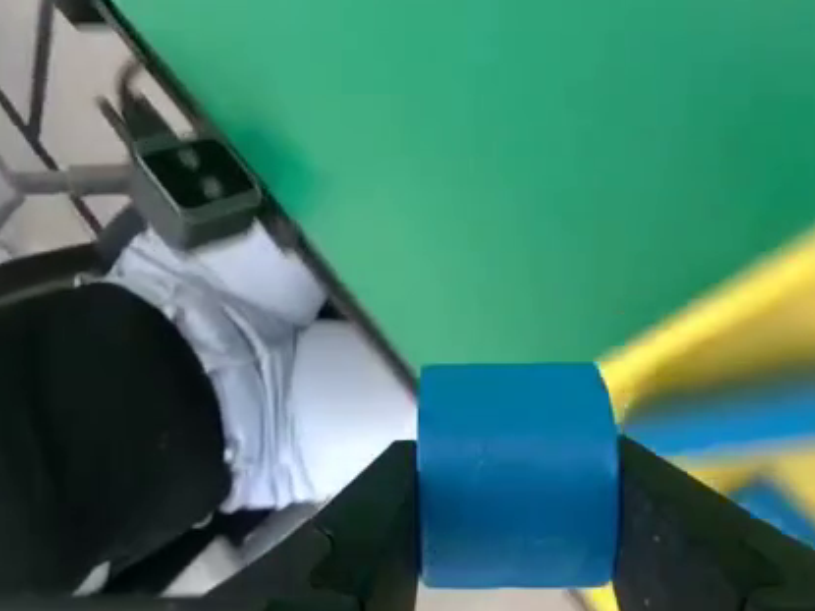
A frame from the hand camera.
Input: Am I right that the blue block is wider than 2.2 inches? Reply YES or NO.
Output: NO
Input: Let me know the depth of the blue block.
Output: 3.6 inches
